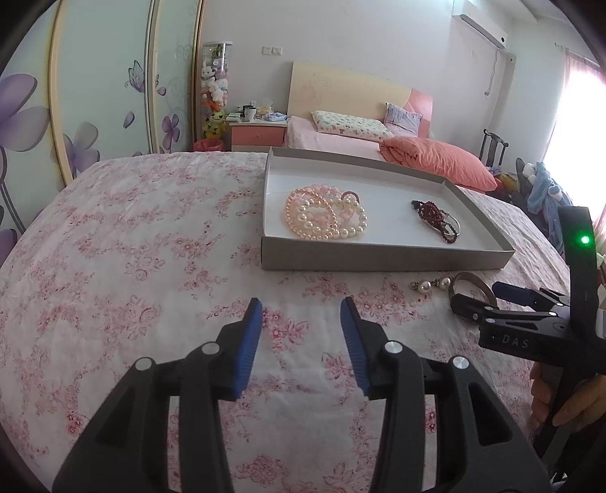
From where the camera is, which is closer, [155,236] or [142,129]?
[155,236]

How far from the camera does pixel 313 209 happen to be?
0.240 meters

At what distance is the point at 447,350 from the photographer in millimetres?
151

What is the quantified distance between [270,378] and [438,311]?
155 mm

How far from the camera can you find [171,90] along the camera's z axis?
3.946ft

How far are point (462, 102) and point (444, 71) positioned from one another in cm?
47.6

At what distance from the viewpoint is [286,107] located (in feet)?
6.266

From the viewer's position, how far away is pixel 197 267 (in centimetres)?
18.3

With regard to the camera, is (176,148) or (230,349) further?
(176,148)

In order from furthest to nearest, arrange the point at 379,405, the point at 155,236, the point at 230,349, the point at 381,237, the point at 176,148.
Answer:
the point at 176,148 > the point at 381,237 > the point at 155,236 > the point at 379,405 > the point at 230,349

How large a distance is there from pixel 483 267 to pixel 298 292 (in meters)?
0.237

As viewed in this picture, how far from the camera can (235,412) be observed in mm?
107

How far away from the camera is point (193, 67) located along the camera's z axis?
1.426m

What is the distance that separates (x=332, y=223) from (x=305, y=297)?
0.086 meters

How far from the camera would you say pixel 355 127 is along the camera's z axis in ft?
5.390

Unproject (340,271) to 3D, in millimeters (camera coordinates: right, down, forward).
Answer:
(34, 21, 204)

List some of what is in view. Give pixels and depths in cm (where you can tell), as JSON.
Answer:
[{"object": "tray", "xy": [379, 258], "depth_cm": 19.3}, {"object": "pearl strands", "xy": [322, 218]}]

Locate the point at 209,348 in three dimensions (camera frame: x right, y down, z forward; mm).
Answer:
(-34, 37, 75)
